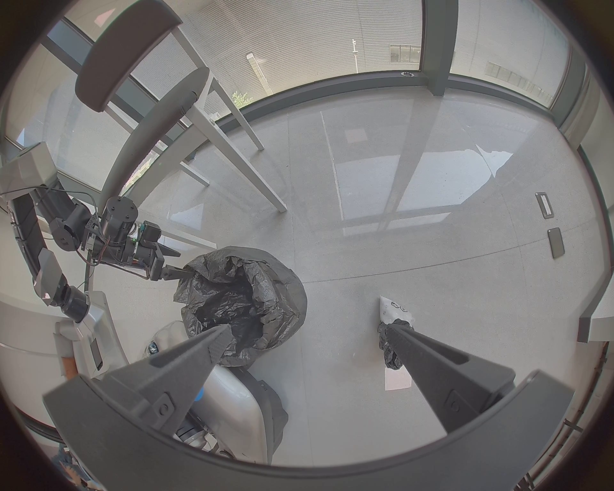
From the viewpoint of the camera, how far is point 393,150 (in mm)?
519

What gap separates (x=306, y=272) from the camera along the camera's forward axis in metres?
0.504

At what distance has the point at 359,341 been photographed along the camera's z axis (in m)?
0.414

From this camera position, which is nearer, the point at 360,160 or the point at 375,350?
the point at 375,350

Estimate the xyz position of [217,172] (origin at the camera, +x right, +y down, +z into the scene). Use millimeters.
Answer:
(-462, -381, 756)

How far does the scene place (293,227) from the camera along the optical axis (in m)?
0.554

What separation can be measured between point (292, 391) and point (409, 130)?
3.426 feet

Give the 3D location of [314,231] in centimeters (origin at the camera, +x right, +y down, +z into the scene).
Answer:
(2.4, -4.5, 53.0)

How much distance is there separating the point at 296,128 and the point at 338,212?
49.6 centimetres

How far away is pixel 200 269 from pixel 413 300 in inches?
21.21

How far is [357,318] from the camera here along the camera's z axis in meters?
0.432

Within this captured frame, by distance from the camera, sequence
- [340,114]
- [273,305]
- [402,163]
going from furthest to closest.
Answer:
[340,114] → [402,163] → [273,305]

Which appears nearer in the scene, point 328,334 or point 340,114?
point 328,334

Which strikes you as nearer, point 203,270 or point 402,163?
point 203,270

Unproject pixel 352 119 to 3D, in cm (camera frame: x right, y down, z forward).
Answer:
(20.0, -55.8, 60.5)

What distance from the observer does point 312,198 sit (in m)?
0.560

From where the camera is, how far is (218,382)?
0.830 feet

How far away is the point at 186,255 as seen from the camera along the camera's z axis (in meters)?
0.674

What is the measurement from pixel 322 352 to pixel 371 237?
370 mm

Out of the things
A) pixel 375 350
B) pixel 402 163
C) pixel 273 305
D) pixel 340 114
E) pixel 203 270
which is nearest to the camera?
pixel 273 305

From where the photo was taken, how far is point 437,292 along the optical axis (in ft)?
1.257

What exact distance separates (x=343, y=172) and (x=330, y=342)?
21.89 inches

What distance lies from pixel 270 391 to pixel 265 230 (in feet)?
1.693
